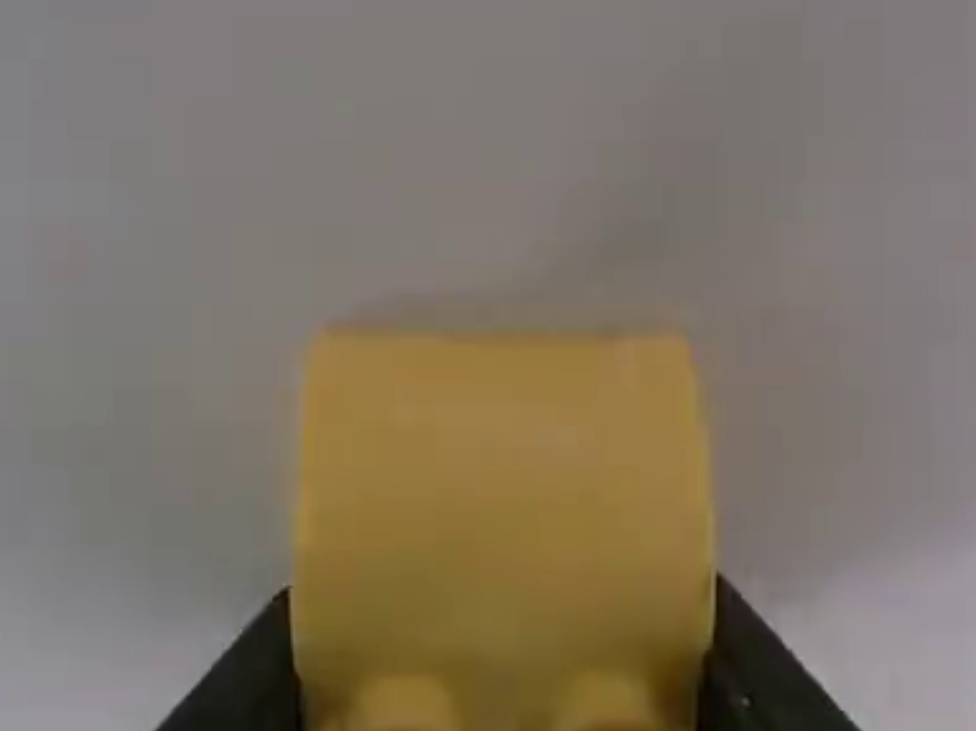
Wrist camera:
Q1. Estimate the distance between the fingertips and the yellow block at x=503, y=505. Reply in plain English.
A1. Distance from the fingertips to the yellow block at x=503, y=505: 2.8 cm.

